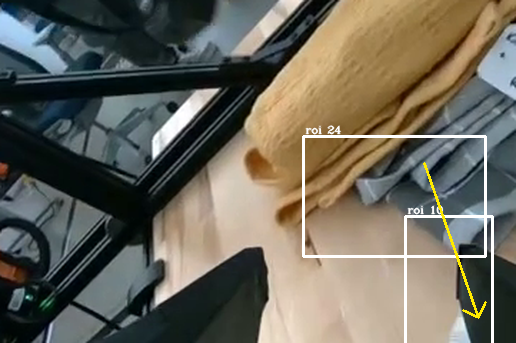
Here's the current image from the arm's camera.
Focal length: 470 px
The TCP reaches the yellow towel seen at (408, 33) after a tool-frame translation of 0.042 m to the right, 0.047 m up and 0.198 m forward.
